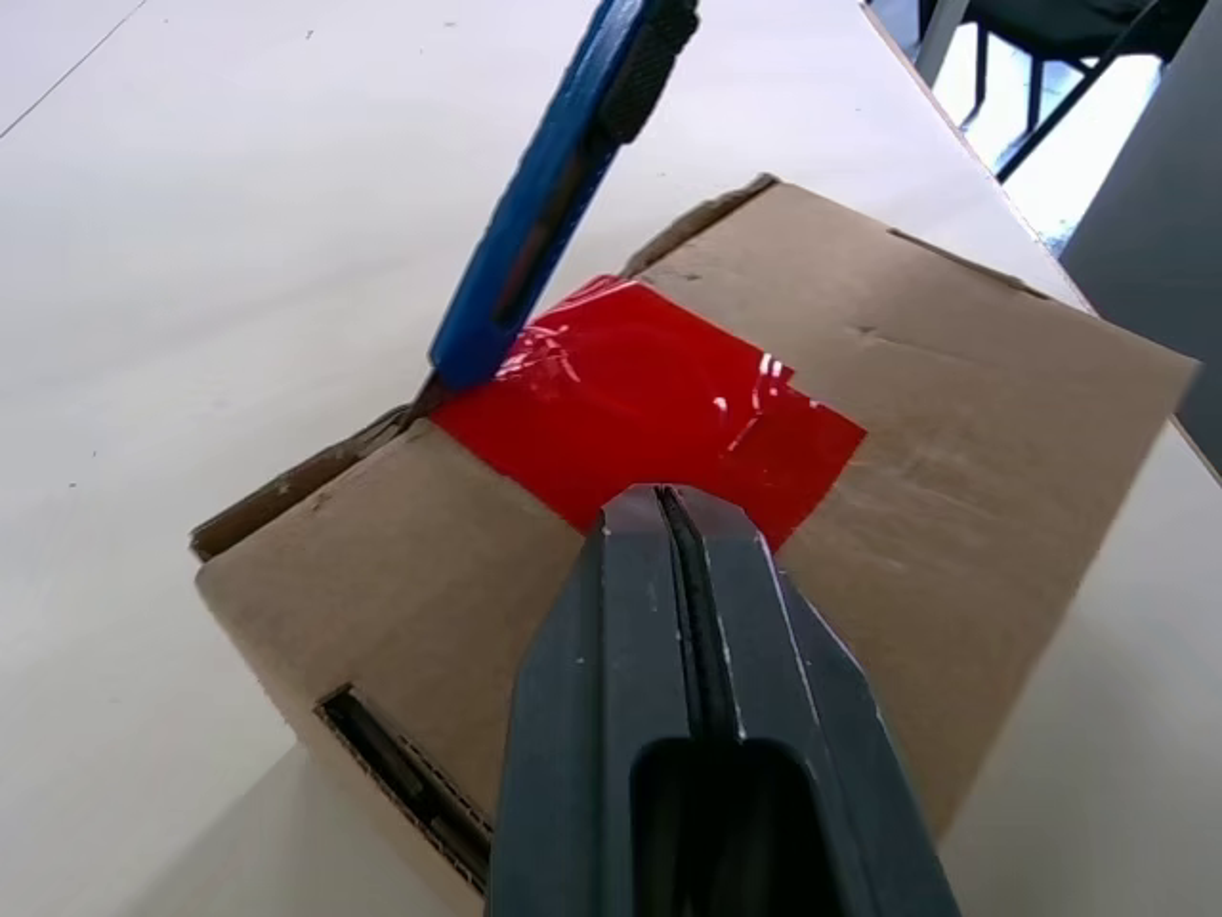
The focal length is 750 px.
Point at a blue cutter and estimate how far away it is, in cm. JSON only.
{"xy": [634, 39], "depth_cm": 10.4}
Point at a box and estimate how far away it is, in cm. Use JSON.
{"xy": [388, 577], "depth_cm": 9.6}
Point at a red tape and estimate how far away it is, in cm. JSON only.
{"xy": [617, 392], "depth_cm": 12.1}
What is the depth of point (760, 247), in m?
0.150
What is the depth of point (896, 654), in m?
0.097
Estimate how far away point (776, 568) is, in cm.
7.5
